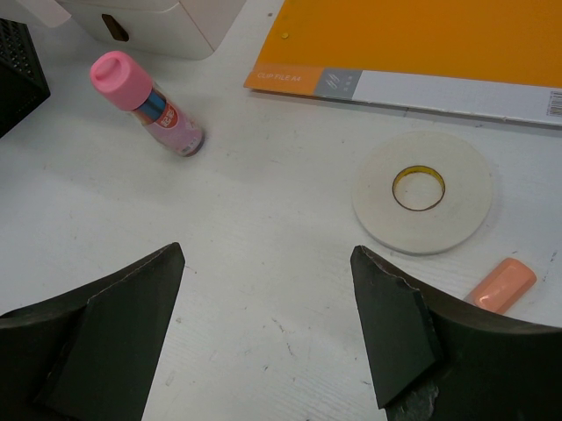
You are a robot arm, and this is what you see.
<question>Cutting away the image from the top down, is the orange-capped marker near (506, 284) gone before the small pink-capped bottle near (118, 76)?</question>
<answer>No.</answer>
<question>If the arm reached for the image centre instead of the white tape roll near (428, 231), which way would it need to shift to reach the white tape roll near (428, 231), right or left?</question>
<answer>Right.</answer>
<question>I want a half-size crop that includes the orange-capped marker near (506, 284). Which half do I discard, left or right?</question>
<answer>Left.</answer>
<question>After rotating the image 180 degrees, is the small pink-capped bottle near (118, 76) on the left or right of the white tape roll near (428, 231)?</question>
<answer>Right.</answer>
<question>If this photo were mirrored left to right, would the small pink-capped bottle near (118, 76) end up on the left half?</question>
<answer>No.</answer>
